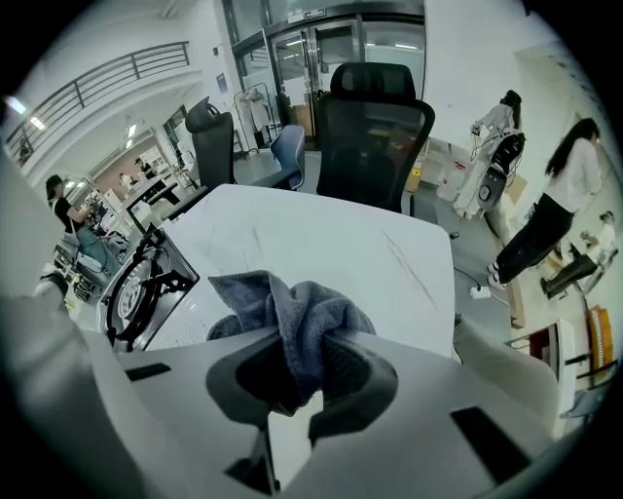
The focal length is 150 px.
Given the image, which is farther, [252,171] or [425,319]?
[252,171]

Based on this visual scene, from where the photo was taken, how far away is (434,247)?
22.2 cm

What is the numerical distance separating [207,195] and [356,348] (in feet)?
1.943

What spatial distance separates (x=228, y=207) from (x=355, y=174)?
605 mm

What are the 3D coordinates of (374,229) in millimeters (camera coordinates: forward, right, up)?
(259, 124, 43)

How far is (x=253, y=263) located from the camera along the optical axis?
244 millimetres

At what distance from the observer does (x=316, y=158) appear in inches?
99.01

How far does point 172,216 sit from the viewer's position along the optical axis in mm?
448

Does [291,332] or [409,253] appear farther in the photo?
[409,253]

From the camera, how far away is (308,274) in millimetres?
220

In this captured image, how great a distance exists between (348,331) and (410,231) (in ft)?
0.817

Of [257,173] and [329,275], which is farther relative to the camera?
[257,173]

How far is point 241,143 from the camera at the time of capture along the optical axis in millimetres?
2974

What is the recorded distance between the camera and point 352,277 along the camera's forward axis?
20.9 cm

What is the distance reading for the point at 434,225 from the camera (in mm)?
250

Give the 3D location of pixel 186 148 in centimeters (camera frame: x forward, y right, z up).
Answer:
(333.8, -392.5, 337.2)

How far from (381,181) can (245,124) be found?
3.706 metres

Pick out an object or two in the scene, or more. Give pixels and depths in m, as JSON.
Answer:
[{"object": "cloth", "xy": [291, 313], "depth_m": 0.091}]
